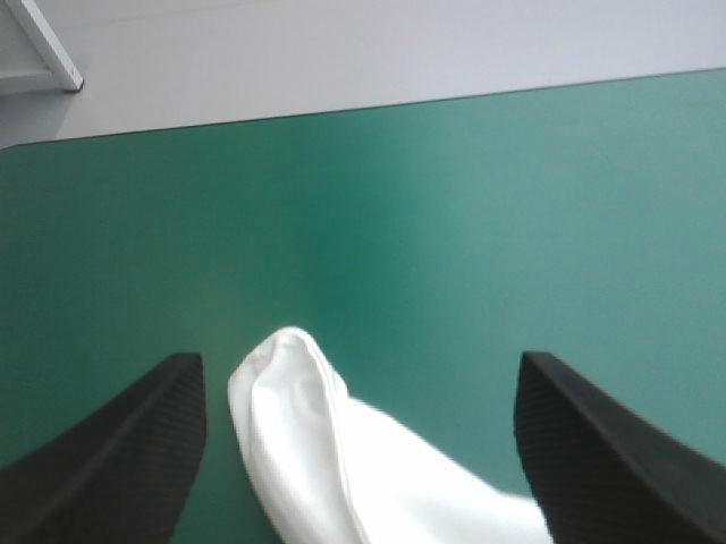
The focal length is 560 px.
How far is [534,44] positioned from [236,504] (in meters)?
1.623

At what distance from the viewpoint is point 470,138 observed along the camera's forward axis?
35.5cm

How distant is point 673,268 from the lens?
0.916 ft

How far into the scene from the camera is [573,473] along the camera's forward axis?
93 mm

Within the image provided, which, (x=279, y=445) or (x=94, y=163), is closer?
(x=279, y=445)

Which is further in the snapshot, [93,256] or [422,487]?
[93,256]

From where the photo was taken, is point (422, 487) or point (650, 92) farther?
point (650, 92)

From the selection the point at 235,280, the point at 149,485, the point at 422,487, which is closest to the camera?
the point at 149,485

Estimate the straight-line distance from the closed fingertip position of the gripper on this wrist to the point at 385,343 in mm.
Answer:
160

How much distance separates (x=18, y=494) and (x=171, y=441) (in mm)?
35

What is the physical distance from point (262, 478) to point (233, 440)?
0.024m

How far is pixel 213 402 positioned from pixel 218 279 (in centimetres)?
7.3

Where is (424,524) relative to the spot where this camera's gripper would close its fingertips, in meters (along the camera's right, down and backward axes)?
(0.025, 0.082, -0.109)

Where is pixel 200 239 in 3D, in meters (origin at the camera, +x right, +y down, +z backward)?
(-0.095, -0.003, -0.339)

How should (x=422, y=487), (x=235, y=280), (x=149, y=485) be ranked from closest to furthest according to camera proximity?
(x=149, y=485)
(x=422, y=487)
(x=235, y=280)

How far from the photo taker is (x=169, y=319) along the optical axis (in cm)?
30.8

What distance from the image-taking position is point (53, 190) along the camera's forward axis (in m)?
0.385

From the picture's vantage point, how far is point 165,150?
39.4 cm

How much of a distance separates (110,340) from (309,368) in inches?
4.46

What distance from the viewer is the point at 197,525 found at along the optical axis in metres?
0.243

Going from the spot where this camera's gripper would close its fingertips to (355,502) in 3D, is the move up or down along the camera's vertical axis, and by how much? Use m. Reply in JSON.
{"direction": "down", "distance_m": 0.077}

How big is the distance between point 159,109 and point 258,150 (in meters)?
1.534

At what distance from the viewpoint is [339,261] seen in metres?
0.313

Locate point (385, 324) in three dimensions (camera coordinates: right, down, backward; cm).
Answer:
(1.4, 4.1, -28.5)

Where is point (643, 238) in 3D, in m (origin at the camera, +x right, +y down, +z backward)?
(0.147, -0.003, -0.292)

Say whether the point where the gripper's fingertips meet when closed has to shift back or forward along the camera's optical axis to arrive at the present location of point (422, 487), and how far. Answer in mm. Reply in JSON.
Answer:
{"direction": "forward", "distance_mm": 117}

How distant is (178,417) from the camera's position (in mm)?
104
